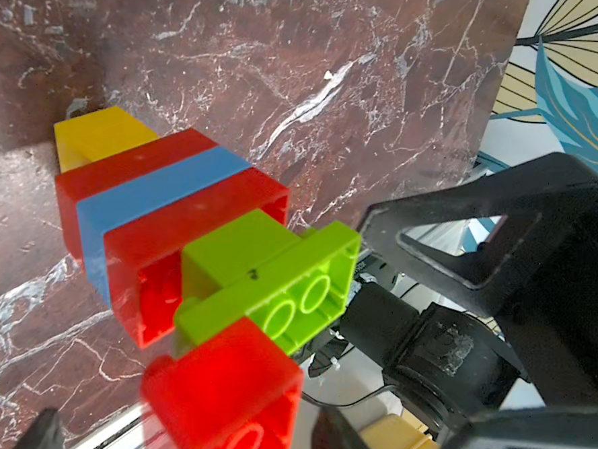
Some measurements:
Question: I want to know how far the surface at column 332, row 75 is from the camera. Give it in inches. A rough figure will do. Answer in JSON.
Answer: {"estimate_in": 13}

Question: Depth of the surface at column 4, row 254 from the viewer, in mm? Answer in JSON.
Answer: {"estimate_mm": 189}

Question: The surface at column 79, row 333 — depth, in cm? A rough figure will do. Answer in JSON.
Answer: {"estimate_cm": 25}

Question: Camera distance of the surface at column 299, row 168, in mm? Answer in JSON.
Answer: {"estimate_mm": 351}

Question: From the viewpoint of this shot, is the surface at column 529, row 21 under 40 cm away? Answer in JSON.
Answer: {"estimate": false}

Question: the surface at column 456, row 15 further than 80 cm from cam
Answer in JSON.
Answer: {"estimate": false}

